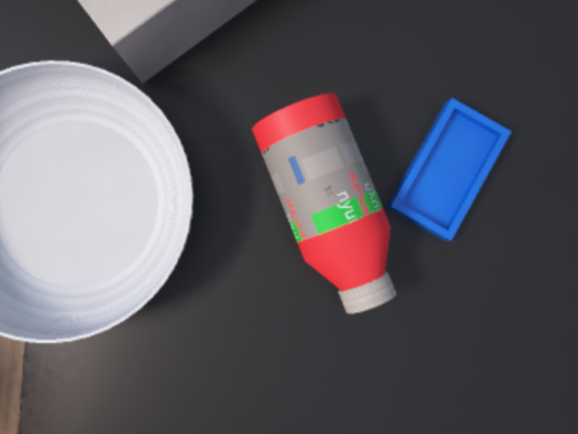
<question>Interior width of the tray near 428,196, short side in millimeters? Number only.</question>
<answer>32</answer>
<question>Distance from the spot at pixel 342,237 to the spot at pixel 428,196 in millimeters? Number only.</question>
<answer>80</answer>
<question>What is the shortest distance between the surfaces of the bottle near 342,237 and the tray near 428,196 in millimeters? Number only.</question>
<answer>11</answer>
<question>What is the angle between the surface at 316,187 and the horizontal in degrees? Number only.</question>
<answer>16</answer>
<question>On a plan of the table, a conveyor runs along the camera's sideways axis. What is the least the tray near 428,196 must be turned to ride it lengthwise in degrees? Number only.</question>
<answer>60</answer>
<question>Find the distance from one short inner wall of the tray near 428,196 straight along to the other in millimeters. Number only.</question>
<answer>68</answer>
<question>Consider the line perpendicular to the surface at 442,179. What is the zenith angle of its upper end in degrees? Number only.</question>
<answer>0</answer>
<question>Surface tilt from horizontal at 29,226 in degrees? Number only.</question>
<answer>0</answer>
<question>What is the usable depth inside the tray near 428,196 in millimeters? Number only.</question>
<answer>8</answer>
